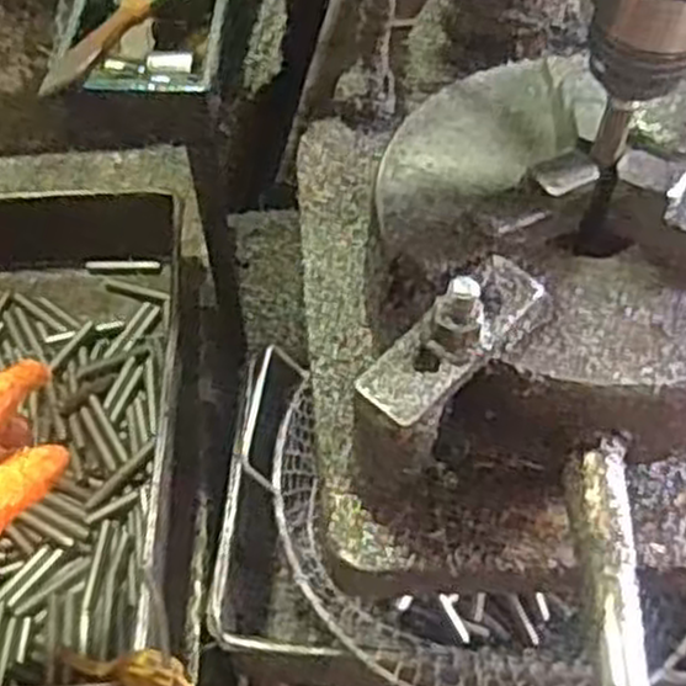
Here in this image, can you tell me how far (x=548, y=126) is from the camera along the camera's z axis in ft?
1.61

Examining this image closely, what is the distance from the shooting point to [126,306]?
97.3cm

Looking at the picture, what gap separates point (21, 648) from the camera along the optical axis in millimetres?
746

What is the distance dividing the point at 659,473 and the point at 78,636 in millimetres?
473

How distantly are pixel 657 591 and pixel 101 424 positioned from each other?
1.501ft

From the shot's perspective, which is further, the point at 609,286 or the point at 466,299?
the point at 609,286

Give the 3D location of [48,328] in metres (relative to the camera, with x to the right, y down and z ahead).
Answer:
(-0.293, -0.014, 0.940)

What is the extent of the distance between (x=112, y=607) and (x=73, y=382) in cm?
22.4

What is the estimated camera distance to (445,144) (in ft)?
1.59

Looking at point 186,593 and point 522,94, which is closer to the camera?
point 522,94

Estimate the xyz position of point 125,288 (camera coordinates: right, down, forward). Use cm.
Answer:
(-22.5, -5.6, 97.9)

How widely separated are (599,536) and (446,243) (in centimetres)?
13.6

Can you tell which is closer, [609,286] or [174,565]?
[609,286]

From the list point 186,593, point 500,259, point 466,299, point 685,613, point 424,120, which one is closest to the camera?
point 466,299

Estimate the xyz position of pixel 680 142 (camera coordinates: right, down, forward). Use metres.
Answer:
(0.158, -0.096, 0.474)

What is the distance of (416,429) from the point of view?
39.3 centimetres

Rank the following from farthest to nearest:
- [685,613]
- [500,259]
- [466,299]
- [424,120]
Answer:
[685,613]
[424,120]
[500,259]
[466,299]

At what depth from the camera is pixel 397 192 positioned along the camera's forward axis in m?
0.47

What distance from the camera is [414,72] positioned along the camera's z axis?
0.64 meters

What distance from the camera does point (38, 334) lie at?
3.057 ft

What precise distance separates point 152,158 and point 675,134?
2.344 feet

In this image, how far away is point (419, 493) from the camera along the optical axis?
465 mm

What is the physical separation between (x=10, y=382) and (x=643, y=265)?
0.33 m
